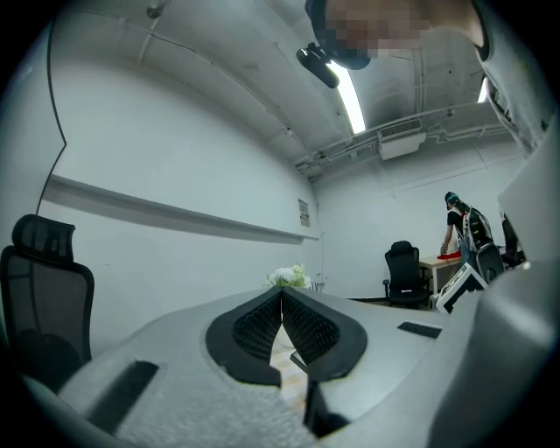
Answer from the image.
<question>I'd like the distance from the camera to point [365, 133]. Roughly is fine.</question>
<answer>Approximately 2.0 m.</answer>
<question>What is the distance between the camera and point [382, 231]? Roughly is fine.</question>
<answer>Approximately 2.2 m.</answer>
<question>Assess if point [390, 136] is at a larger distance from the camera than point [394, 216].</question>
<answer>No.</answer>
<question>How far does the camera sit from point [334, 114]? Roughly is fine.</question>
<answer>Approximately 1.7 m.</answer>
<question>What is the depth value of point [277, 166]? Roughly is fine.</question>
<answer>Approximately 2.2 m.</answer>
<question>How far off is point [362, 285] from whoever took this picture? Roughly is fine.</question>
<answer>Approximately 2.2 m.</answer>
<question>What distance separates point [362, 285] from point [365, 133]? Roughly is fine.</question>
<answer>Approximately 3.0 m.</answer>
